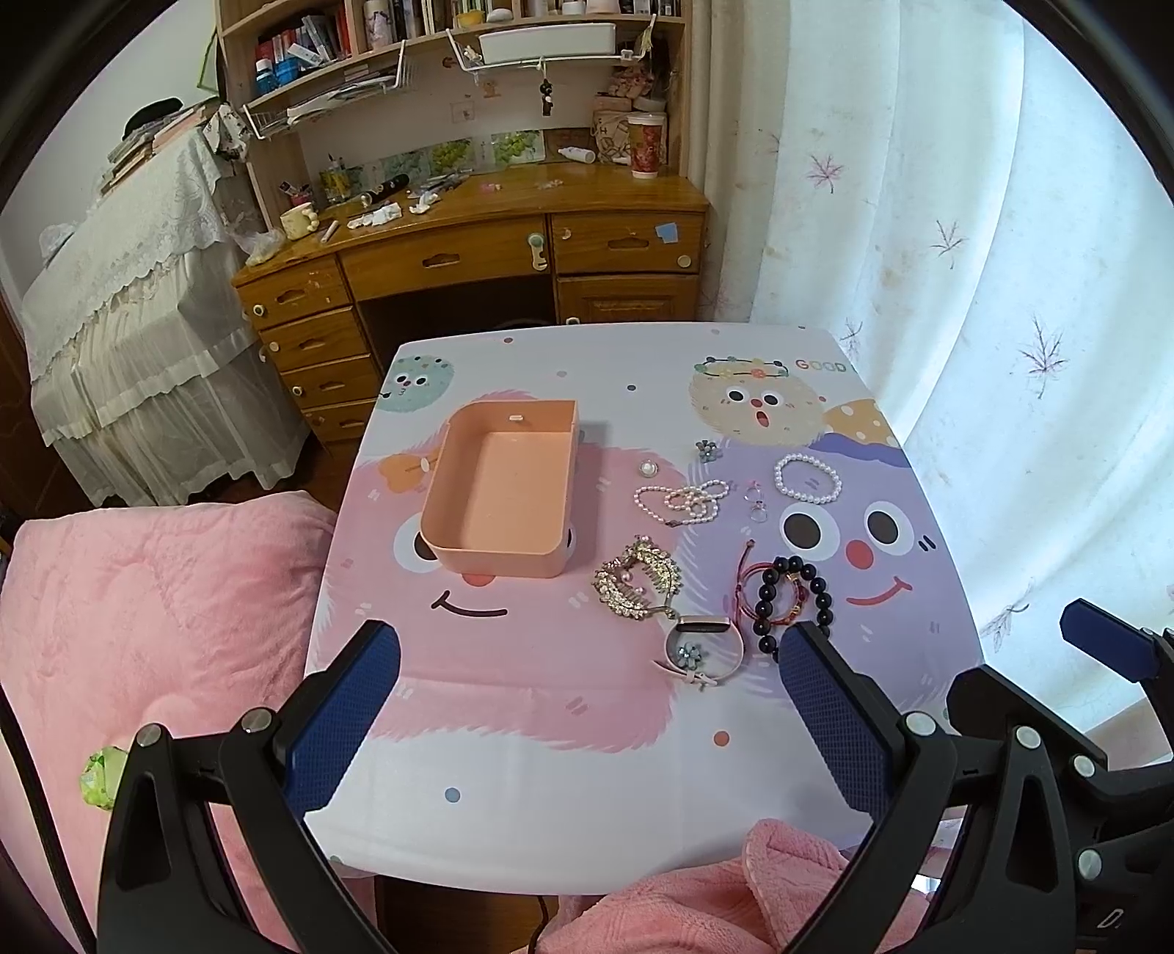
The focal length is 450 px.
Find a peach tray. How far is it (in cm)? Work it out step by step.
Pixel: (499, 487)
Endpoints: (430, 484), (571, 495)
Size in pixels = sqrt((571 - 430)**2 + (495 - 484)**2) = 141 px
Physical size ~ 13.7 cm
Distance from the camera = focal length * physical size / size in pixels = 450 * 13.7 / 141 = 43.7 cm
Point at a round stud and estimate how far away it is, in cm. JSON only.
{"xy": [646, 467], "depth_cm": 45.7}
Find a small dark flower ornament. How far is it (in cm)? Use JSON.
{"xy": [706, 450], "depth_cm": 45.6}
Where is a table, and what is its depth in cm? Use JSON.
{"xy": [513, 807], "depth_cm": 27.9}
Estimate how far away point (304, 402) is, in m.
1.165
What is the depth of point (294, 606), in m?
0.553
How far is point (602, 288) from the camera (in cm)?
96.3
